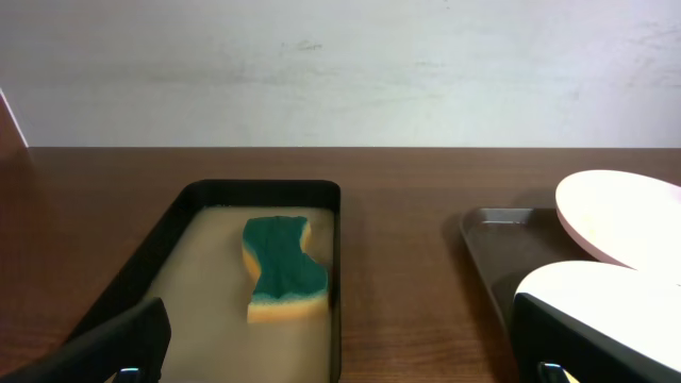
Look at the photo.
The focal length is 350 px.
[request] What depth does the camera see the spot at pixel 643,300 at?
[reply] The spot at pixel 643,300 is at a depth of 31.2 cm.
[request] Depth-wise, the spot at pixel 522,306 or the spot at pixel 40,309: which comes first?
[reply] Depth-wise, of the spot at pixel 522,306 and the spot at pixel 40,309, the nearer is the spot at pixel 522,306.
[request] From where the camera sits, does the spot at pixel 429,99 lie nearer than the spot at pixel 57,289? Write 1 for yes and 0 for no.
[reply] 0
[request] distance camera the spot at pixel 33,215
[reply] The spot at pixel 33,215 sits 43.6 cm from the camera.
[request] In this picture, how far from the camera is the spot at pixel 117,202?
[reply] Judging by eye, the spot at pixel 117,202 is 46.3 cm from the camera.
